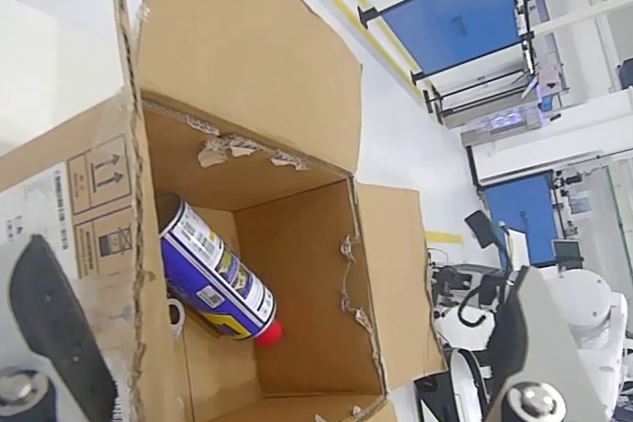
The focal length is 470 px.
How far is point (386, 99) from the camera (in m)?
3.82
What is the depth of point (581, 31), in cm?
507.2
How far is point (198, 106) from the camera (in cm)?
27.8
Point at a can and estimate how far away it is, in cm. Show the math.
Location: (217, 273)
Edge pixels: (181, 303), (234, 253)
Size in pixels = sqrt((234 - 181)^2 + (303 - 253)^2) = 73 px
Physical size: about 6.7 cm
Distance = focal length * physical size / size in pixels = 470 * 6.7 / 73 = 43.1 cm
